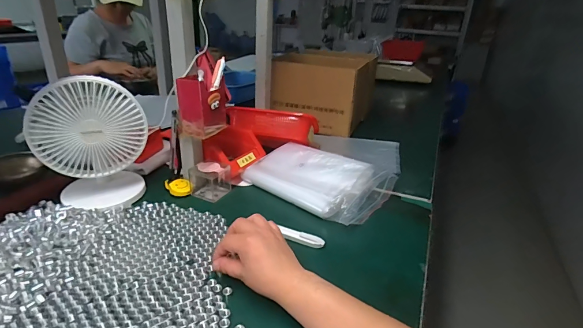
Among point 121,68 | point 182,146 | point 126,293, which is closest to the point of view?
point 126,293

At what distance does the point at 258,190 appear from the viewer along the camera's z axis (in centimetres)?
67.6

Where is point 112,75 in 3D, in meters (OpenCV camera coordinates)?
(-0.667, -0.330, 1.272)

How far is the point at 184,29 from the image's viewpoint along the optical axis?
0.56 meters

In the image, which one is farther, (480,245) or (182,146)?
(480,245)

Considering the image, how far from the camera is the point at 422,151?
6.342 ft

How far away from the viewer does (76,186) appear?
2.062 feet

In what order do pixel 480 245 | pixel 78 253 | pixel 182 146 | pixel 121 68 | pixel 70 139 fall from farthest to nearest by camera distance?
pixel 480 245
pixel 121 68
pixel 182 146
pixel 70 139
pixel 78 253

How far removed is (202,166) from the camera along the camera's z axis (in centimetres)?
63.2

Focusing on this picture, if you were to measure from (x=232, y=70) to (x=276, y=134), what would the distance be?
85.2 cm

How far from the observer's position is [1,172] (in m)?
0.66

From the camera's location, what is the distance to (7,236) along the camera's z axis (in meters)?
0.47

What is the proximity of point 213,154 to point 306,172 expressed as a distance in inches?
7.25

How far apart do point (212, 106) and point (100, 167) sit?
0.22 metres

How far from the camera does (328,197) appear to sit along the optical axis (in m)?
0.59

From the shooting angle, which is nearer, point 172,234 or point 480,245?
point 172,234

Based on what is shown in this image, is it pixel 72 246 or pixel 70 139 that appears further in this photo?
pixel 70 139

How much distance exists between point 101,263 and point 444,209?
2557 mm

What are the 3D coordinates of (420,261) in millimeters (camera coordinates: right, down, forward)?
(186, 141, 494)

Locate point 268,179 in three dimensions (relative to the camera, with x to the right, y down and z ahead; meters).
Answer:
(-0.045, 0.030, 0.676)

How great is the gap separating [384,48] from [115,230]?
1.71m

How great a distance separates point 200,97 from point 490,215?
2257 millimetres

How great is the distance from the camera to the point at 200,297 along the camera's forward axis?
42.0 centimetres
